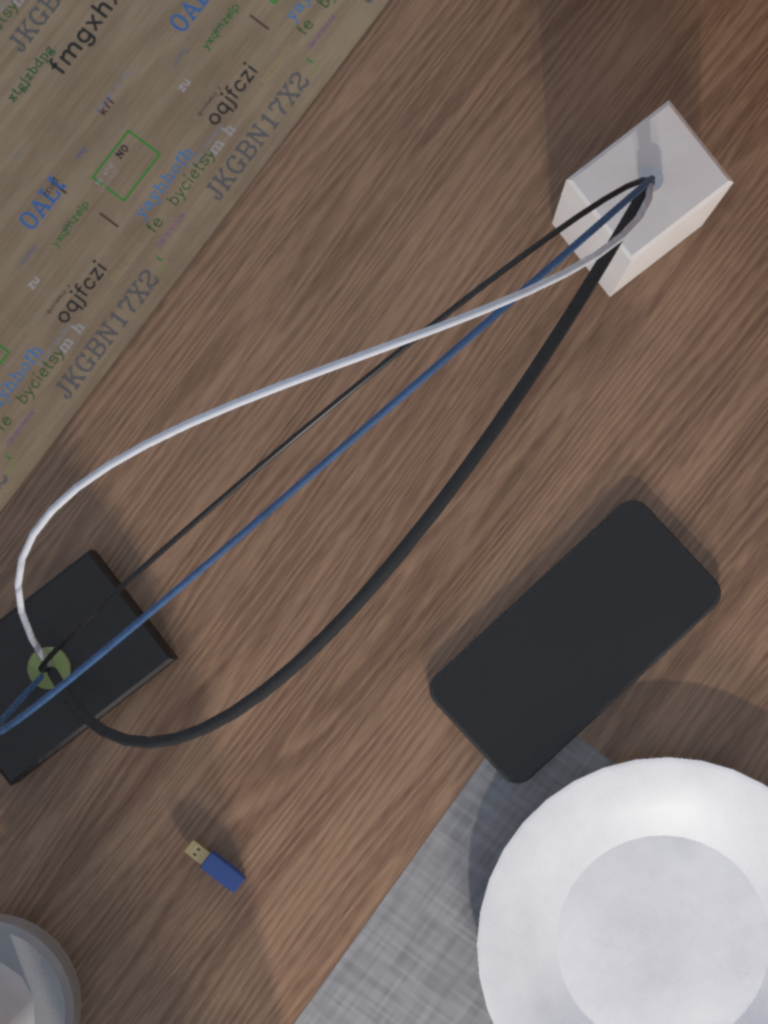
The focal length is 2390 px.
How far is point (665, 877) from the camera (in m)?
1.31
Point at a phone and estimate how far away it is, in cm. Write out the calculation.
Pixel: (575, 641)
Edges: (469, 739), (680, 543)
Size in pixels = √((680 - 469)² + (739 - 543)²) = 288 px
Actual size ≈ 15.8 cm
Depth = focal length · actual size / size in pixels = 2390 · 15.8 / 288 = 131.1 cm
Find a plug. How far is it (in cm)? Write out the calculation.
Pixel: (216, 866)
Edges: (189, 844), (240, 884)
Size in pixels = √((240 - 189)² + (884 - 844)²) = 65 px
Actual size ≈ 3.6 cm
Depth = focal length · actual size / size in pixels = 2390 · 3.6 / 65 = 132.4 cm
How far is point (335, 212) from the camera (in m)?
1.33
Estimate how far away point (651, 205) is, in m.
1.18
